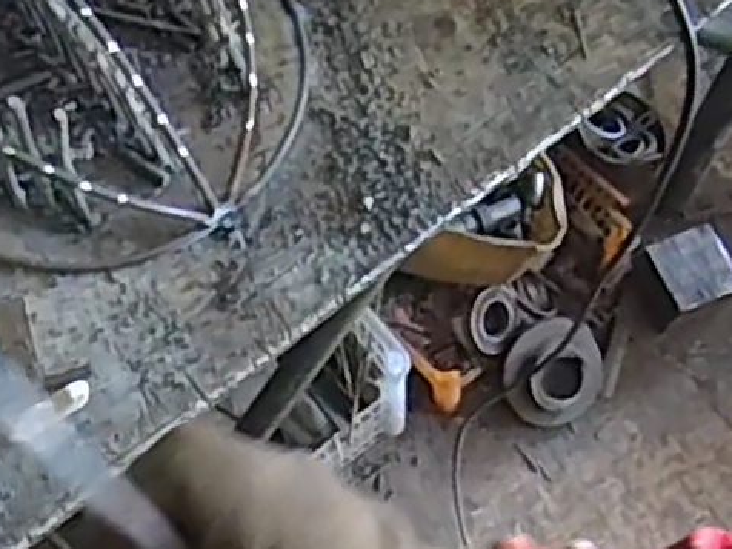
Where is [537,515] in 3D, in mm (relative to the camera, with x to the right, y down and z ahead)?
(220, 305, 1354)

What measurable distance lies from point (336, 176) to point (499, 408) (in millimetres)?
860

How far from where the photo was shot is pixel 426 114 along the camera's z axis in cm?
54.9

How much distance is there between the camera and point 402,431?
1.355 m

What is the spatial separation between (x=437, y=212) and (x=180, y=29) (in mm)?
180

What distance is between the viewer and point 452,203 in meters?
0.526

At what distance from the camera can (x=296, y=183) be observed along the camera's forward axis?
533 mm

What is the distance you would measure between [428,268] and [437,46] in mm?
719

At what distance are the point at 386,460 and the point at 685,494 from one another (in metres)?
0.385

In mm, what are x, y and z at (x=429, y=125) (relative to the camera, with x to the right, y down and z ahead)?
(34, -80, 546)

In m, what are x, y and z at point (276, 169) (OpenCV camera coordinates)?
(-0.046, -0.055, 0.537)

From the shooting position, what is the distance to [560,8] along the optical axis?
575mm

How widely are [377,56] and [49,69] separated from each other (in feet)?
0.585

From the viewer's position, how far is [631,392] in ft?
4.539

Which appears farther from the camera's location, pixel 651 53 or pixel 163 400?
pixel 651 53

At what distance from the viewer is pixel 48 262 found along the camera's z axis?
0.515 meters

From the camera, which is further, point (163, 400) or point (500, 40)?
point (500, 40)

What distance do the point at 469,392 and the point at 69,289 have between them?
34.94 inches

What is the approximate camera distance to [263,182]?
53.3 centimetres

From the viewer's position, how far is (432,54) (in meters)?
0.569
